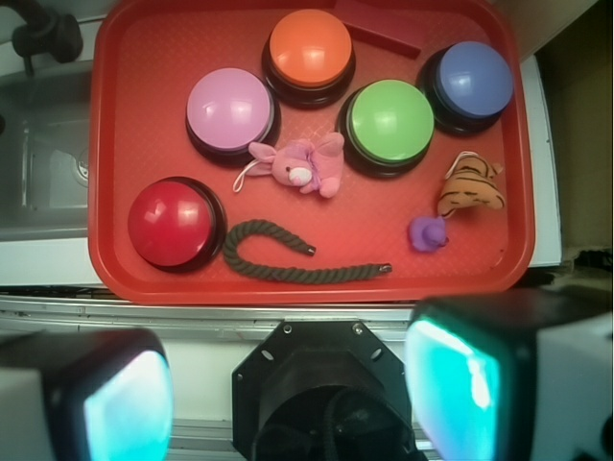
Operator: need width of the pink button
Roughly is fine.
Robot: approx. 3 inches
Operator: Measure the pink toy at (304, 164) to the pink button at (230, 108), straight line. Roughly is fine.
Robot: approx. 3 inches
Operator: If I'm looking through this camera, how far away is the pink button? Roughly is fine.
Robot: approx. 10 inches
